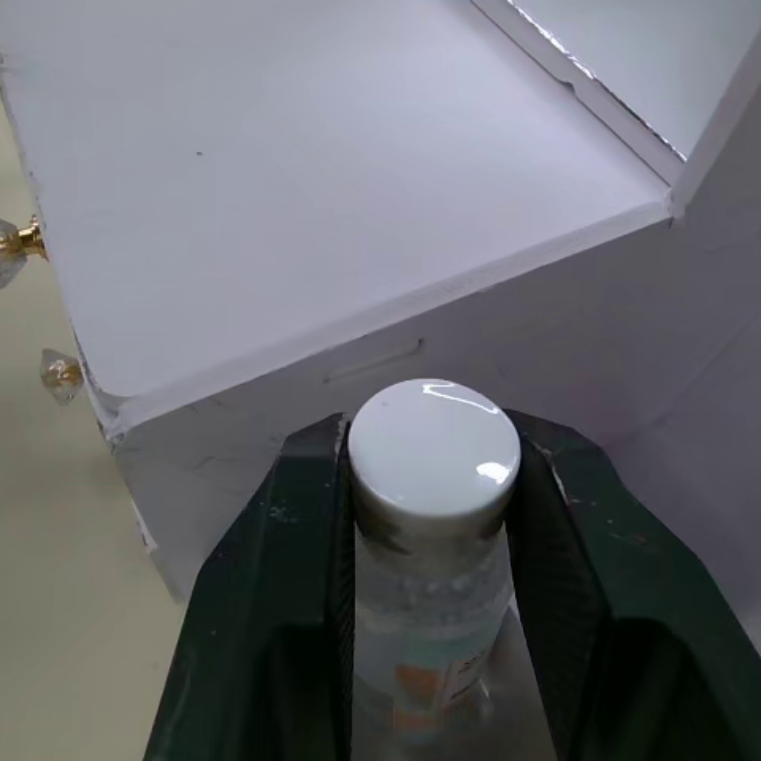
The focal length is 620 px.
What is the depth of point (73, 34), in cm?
14.8
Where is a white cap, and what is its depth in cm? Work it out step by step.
Position in the image: (433, 447)
Opposite edges: (353, 472), (518, 449)
Size in pixels = √((518 - 353)² + (472 - 449)²) = 167 px
Actual size ≈ 2.2 cm
Depth = focal length · actual size / size in pixels = 620 · 2.2 / 167 = 8.2 cm
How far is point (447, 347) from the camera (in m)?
0.11
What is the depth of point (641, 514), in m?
0.07
